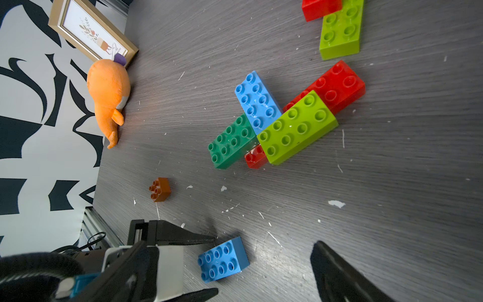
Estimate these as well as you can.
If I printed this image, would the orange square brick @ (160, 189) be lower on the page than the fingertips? No.
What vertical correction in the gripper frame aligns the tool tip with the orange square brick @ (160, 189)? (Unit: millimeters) You'd move 108 millimeters down.
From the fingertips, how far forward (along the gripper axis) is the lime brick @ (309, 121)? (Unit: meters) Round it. The lime brick @ (309, 121): 0.08 meters.
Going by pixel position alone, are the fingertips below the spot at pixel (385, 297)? No.
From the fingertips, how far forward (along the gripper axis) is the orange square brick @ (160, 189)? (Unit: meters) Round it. The orange square brick @ (160, 189): 0.19 meters.
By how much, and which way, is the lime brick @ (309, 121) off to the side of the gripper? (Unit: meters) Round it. About 0.06 meters right, I think.
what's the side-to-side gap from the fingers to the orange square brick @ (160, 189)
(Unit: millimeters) Close to 135 millimeters left.
